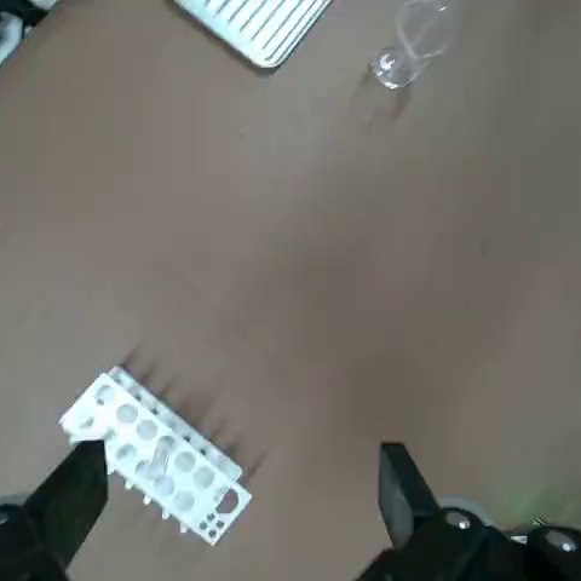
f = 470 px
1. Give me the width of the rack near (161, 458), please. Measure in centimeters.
10.7 cm
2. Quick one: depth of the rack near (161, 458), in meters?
0.526 m
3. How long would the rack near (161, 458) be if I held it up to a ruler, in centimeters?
22.2 cm
